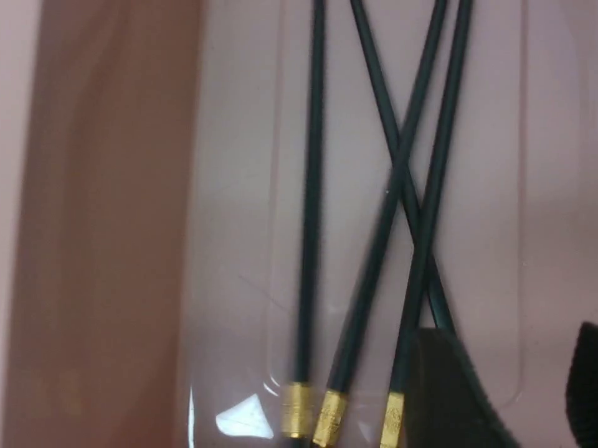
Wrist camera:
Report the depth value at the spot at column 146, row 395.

Approximately 20.6 cm.

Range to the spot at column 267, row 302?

Approximately 23.1 cm.

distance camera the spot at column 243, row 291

Approximately 23.3 cm.

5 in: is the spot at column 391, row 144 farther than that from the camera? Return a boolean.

True

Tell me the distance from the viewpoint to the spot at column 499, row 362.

Approximately 21.9 cm.

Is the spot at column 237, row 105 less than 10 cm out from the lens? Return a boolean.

False

